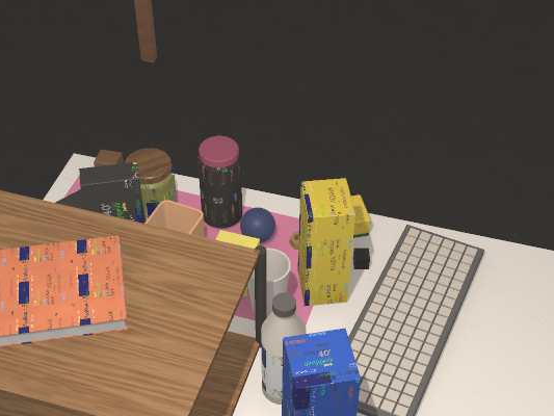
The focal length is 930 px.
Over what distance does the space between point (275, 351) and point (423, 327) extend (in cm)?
26.6

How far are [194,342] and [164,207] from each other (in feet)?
1.244

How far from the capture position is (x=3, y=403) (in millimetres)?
1262

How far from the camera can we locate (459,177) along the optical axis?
8.974ft

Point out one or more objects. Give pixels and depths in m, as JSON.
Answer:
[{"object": "box", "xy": [319, 400], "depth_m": 1.085}, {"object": "ball", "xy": [258, 224], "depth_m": 1.448}, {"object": "block", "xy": [361, 258], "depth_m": 1.435}, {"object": "book", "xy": [36, 294], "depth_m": 1.126}]

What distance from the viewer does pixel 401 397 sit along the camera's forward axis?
126.2 centimetres

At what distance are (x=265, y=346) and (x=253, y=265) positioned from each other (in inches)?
4.22

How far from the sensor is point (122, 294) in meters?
1.126

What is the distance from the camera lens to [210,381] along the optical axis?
1.289 meters

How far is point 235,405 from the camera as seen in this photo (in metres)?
1.264

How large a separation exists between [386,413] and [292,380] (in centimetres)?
22.9

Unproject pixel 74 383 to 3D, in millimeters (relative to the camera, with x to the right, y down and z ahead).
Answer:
(-230, 199, 1060)

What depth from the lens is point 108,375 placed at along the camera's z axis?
1067mm

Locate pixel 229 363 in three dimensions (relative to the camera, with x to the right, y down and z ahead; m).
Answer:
(-0.067, 0.218, 1.310)

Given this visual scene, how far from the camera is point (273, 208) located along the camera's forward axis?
1.545 m
